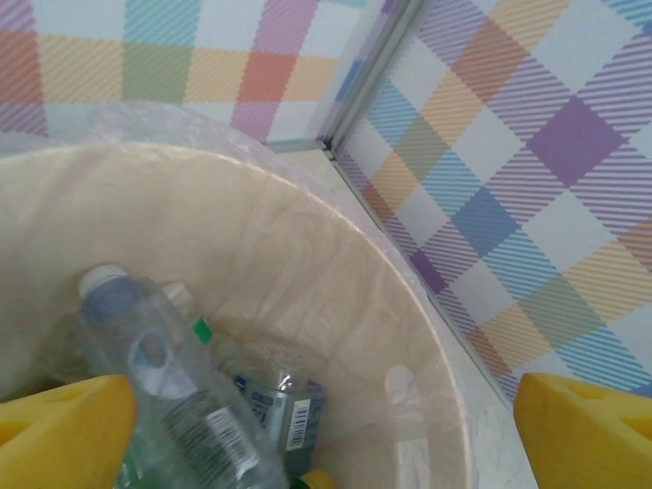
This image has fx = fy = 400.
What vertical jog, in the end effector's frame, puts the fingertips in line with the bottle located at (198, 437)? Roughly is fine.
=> Move 11cm down.
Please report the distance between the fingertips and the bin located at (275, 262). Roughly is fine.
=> I estimate 20cm.
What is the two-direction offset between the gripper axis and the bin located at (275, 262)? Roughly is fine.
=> Shift 3cm left and 7cm down.
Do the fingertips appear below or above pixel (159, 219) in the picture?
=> In the picture, the fingertips are below pixel (159, 219).
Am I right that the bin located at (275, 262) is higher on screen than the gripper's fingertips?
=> Yes.
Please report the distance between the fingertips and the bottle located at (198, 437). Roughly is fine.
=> I estimate 15cm.
